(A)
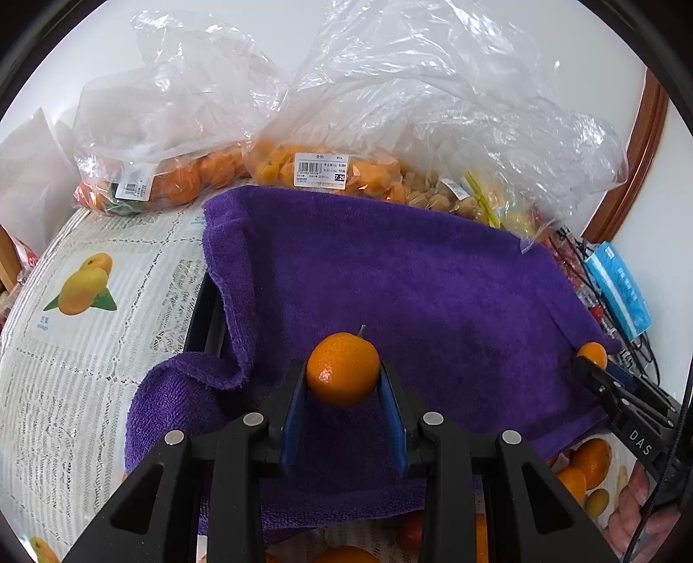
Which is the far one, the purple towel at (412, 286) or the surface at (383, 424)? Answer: the purple towel at (412, 286)
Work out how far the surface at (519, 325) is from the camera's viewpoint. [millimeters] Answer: 198 millimetres
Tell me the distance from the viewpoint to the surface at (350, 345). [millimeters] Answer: 109 millimetres
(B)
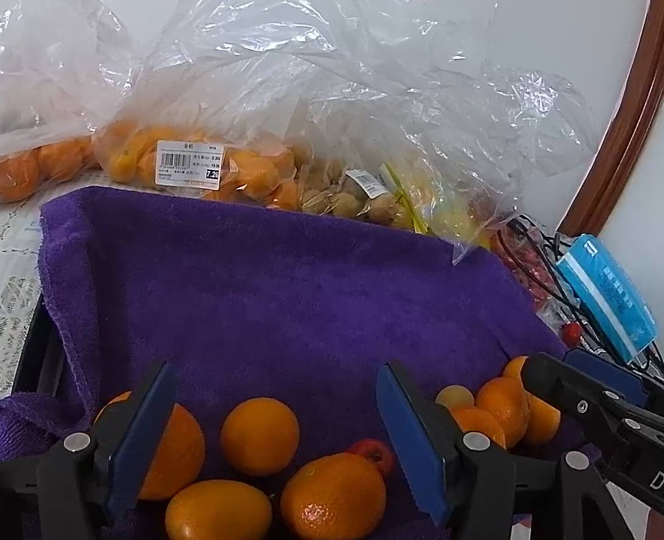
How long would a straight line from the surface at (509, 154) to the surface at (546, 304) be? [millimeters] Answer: 235 millimetres
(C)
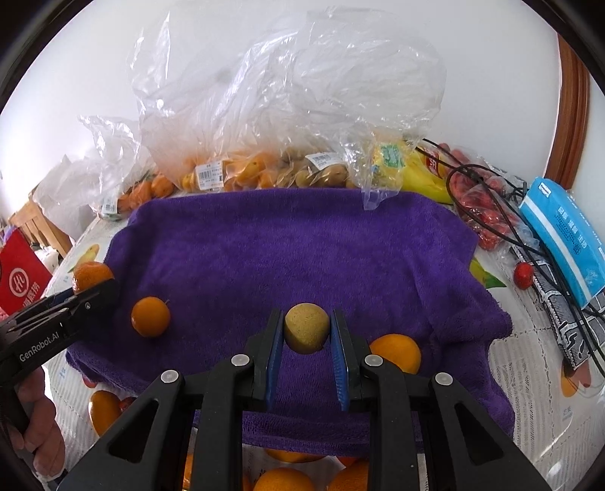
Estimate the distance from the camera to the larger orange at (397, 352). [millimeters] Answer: 112 millimetres
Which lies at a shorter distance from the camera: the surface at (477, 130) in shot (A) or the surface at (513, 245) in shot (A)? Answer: the surface at (477, 130) in shot (A)
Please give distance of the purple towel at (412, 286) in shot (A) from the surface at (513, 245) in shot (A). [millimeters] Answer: 144 millimetres
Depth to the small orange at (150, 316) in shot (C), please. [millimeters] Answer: 145 millimetres
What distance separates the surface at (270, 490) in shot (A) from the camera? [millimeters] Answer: 75 millimetres
